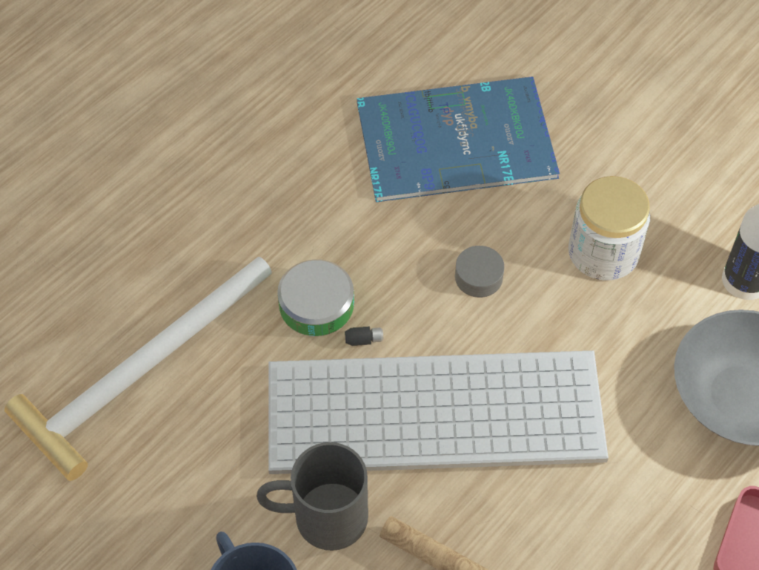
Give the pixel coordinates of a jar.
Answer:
[609,228]

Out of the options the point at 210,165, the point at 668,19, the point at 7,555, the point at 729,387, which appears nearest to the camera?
the point at 7,555

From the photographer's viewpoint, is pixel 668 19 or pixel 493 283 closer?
pixel 493 283

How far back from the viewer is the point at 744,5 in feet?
6.117

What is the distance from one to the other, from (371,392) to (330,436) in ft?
0.221

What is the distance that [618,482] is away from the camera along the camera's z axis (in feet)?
4.965

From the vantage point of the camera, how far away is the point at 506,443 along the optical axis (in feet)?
4.981

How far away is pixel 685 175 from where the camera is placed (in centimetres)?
172.2

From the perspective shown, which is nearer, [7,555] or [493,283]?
[7,555]

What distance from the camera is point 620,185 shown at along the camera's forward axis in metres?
1.591

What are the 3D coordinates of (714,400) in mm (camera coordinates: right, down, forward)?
(364, 125, 1559)

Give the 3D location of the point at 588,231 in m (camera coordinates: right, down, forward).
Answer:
(0.230, -0.059, 1.580)

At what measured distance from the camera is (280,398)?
1.546m

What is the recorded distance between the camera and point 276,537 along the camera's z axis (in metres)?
1.481

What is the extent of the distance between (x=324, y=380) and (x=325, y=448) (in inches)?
5.53

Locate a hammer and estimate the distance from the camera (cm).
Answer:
(125, 374), 155.4 cm

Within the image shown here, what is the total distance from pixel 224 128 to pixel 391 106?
0.207 meters

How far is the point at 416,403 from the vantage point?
154.6cm

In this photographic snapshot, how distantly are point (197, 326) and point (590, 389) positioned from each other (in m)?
0.436
